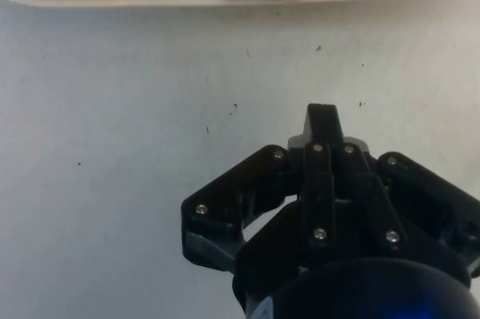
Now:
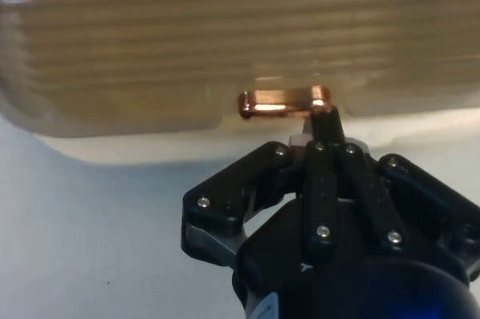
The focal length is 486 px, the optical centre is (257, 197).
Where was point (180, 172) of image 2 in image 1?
[150, 24]
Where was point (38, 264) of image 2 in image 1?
out of view
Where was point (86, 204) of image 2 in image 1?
[38, 66]
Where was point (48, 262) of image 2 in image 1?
[2, 137]
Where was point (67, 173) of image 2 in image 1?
[11, 25]
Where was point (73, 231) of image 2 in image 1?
[27, 99]
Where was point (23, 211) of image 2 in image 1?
out of view
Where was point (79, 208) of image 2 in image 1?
[31, 71]
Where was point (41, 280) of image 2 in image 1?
out of view
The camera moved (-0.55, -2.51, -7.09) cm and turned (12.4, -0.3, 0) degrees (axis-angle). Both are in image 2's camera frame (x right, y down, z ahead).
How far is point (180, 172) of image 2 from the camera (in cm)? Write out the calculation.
Same point in image 1: (150, 24)
Lens distortion: small
Corrected for the turn = (150, 24) rotated by (-12.4, 0.3, 0) degrees = (158, 136)
Shift in y = 136 − 172 = -36 px
Pixels from centre = 136 − 197 = -61 px
Depth = (focal length × move down − pixels from centre × move ahead) / shift = (486 × (-2.51) − (-61) × (-7.09)) / (-36) = (-1219.86 − 432.49) / (-36) = -1652.35 / (-36) = 45.9 cm
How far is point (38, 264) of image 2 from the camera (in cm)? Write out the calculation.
Same point in image 1: out of view, so can't triangulate
Estimated depth ≈ 49.1 cm
